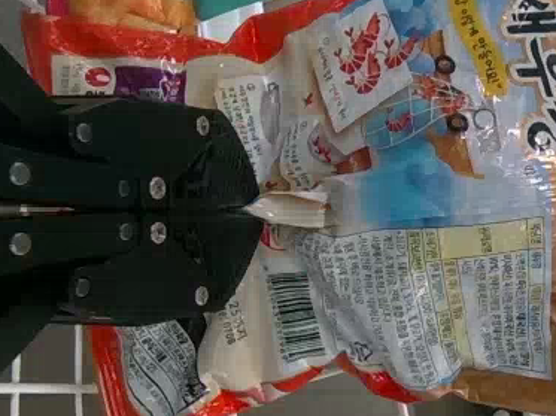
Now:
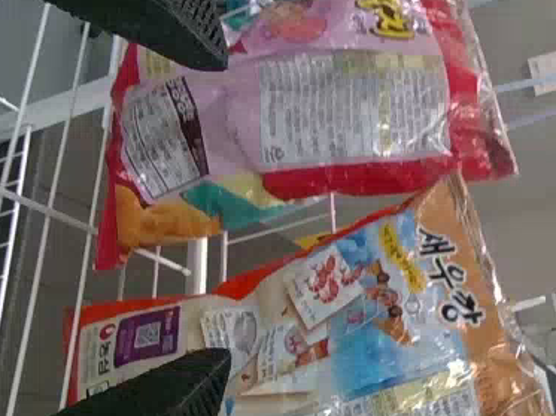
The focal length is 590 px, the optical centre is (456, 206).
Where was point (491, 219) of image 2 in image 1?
hidden
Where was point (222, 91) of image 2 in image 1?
out of view
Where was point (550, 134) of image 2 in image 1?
hidden
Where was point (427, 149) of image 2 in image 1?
out of view
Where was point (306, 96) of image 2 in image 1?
out of view
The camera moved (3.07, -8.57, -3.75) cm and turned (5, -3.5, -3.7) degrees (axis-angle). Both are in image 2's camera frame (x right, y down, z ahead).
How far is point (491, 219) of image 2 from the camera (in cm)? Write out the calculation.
In image 1: hidden, so can't triangulate
Depth by eye ~ 147.5 cm
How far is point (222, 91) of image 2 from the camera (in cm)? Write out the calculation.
In image 1: out of view, so can't triangulate
Depth by eye ~ 30.7 cm
